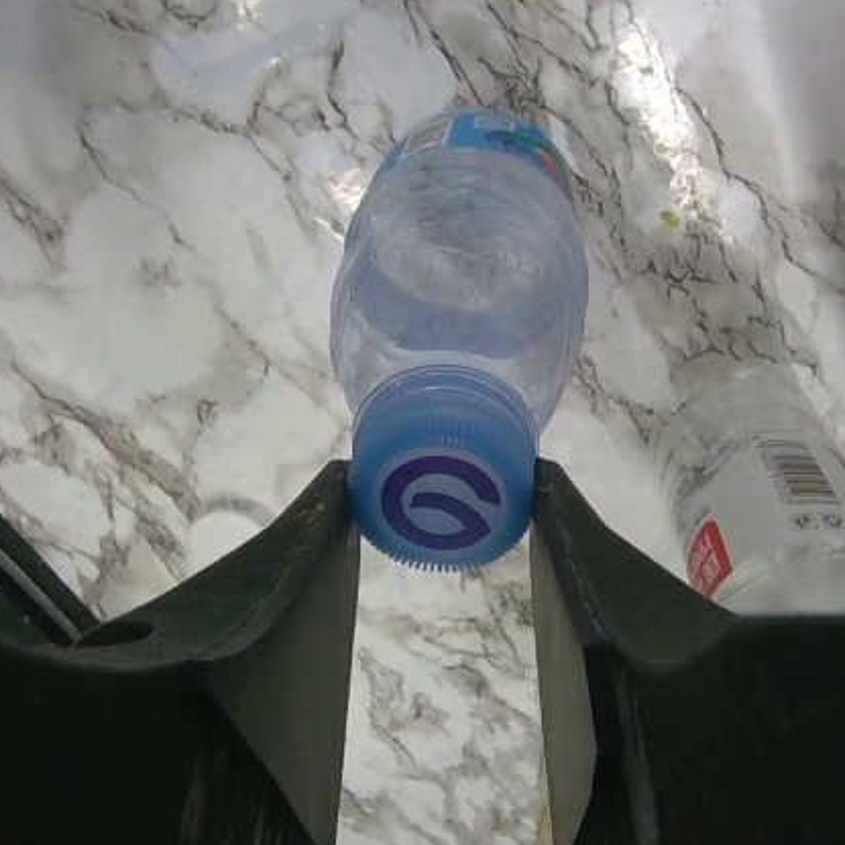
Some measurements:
1. A list sorted from nearest to farthest from the camera puts the blue cap @ (444, 438) before the bottle @ (780, 530). Is that order wrong or correct?
correct
2. If a pointer landed on the blue cap @ (444, 438) when it was meant for the bottle @ (780, 530), which direction would correct it, left or right?
right
3. If this shot were printed on clear film and looked at from the back, would the blue cap @ (444, 438) appear on the left or right of the bottle @ (780, 530)?
right
